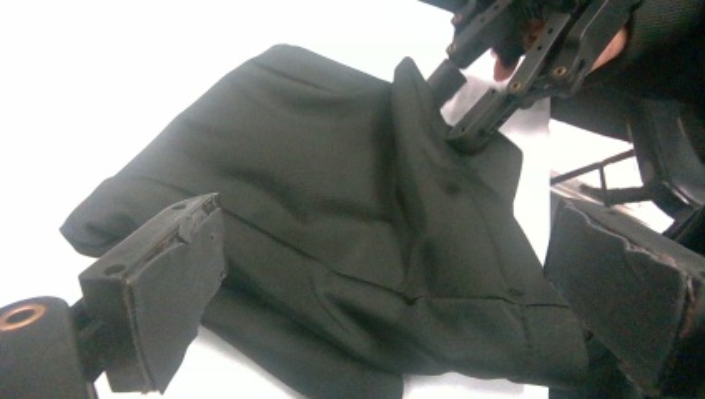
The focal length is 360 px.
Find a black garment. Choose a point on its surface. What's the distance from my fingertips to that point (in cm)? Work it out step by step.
Where the fingertips would meet: pixel (383, 223), depth ≈ 11.4 cm
Black garment: pixel (384, 283), depth ≈ 17.2 cm
Forward = object depth - fingertip depth = 17.2 - 11.4 = 5.8 cm
Right of the fingertips ≈ 0.6 cm
Down from the fingertips ≈ 3.2 cm
Distance = √(forward² + right² + down²) = √(5.8² + 0.6² + 3.2²) = 6.7 cm
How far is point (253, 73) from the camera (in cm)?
23.7
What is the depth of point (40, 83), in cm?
20.9
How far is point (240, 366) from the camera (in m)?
0.14
